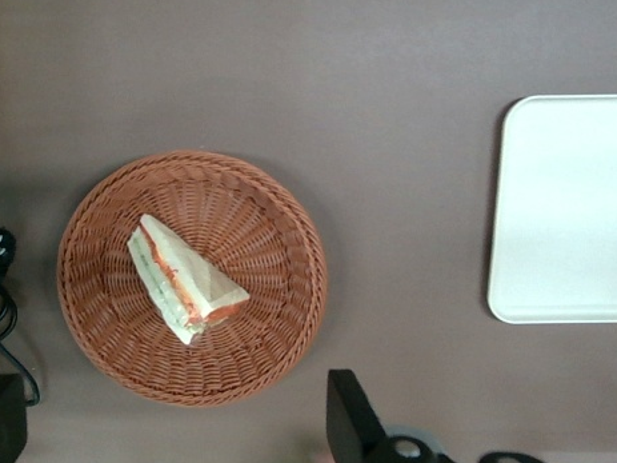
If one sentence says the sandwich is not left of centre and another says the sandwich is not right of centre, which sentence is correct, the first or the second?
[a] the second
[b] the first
a
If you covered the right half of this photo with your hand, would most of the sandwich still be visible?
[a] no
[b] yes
b
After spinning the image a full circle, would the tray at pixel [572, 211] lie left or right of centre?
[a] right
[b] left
a
